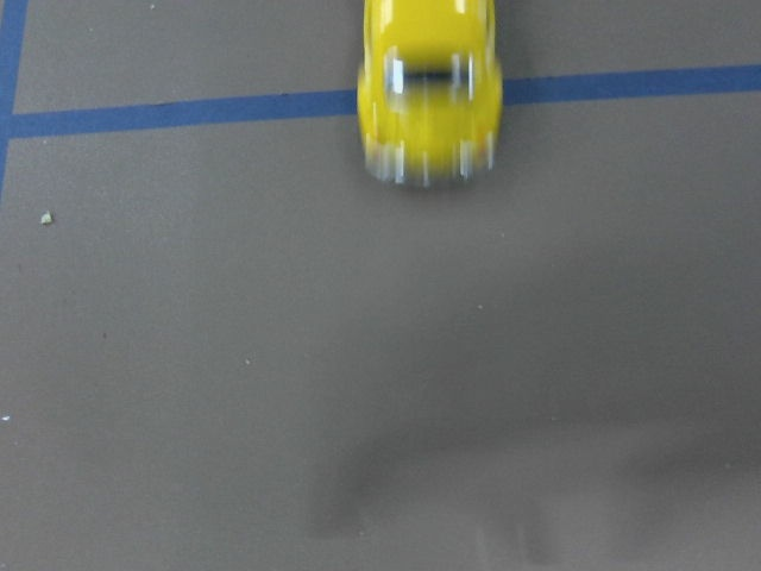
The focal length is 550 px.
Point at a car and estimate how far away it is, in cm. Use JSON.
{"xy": [429, 82], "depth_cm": 16.9}
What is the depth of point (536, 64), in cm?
19.9
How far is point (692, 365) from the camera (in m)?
0.175
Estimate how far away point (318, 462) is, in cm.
17.7
